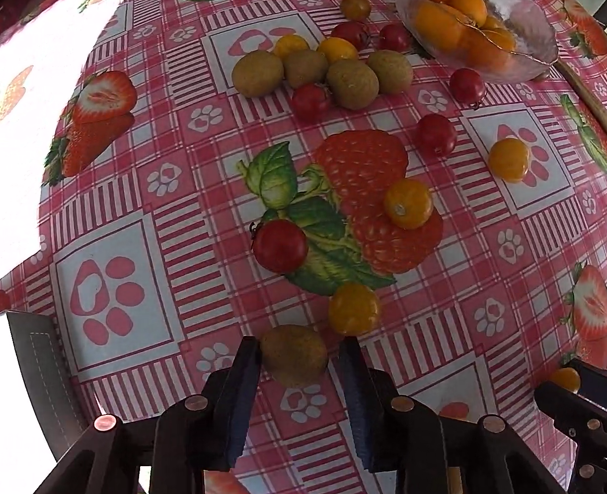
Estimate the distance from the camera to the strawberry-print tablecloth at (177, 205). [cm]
13.9 centimetres
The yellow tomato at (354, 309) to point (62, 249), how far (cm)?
15.7 centimetres
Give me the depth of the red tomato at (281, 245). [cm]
11.8 centimetres
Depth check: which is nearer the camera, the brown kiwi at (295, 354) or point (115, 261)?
the brown kiwi at (295, 354)
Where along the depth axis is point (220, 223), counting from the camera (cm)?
13.7 centimetres
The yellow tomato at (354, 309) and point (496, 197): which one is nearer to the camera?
the yellow tomato at (354, 309)
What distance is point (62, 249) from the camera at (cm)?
13.3 centimetres
